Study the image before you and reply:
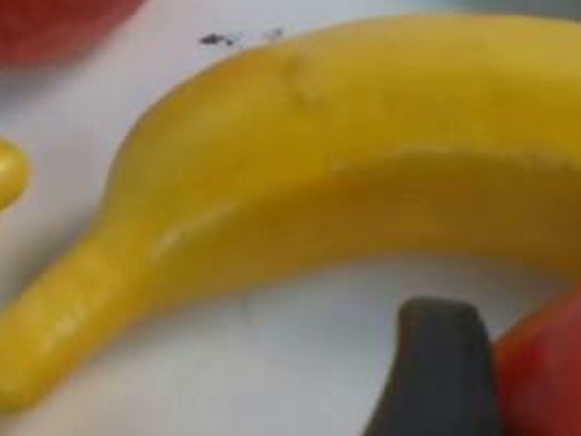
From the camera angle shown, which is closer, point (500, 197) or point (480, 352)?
point (480, 352)

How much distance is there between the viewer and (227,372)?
0.20 meters

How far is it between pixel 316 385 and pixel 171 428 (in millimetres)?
22

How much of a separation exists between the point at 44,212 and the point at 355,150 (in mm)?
66

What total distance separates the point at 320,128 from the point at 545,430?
0.10m

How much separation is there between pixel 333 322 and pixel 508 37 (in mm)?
53

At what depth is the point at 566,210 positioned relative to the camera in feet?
0.61

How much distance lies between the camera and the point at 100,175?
234 millimetres

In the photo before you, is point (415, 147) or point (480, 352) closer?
point (480, 352)

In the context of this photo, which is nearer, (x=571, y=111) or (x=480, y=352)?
(x=480, y=352)

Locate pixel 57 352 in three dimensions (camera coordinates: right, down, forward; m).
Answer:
(-0.033, 0.019, 0.190)

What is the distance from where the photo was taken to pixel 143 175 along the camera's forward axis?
0.20 m

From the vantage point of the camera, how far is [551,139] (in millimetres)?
182

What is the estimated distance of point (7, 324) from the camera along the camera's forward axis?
190 millimetres

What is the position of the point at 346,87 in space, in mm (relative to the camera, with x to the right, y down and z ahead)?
(8, -19, 192)

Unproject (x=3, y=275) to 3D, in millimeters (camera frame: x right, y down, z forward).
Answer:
(-48, 9, 222)

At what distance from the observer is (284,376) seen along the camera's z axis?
202 millimetres

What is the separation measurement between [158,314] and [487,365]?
0.12 metres

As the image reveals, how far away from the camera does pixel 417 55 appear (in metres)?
0.19

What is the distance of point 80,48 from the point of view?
0.24 meters

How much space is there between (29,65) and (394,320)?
8.3cm
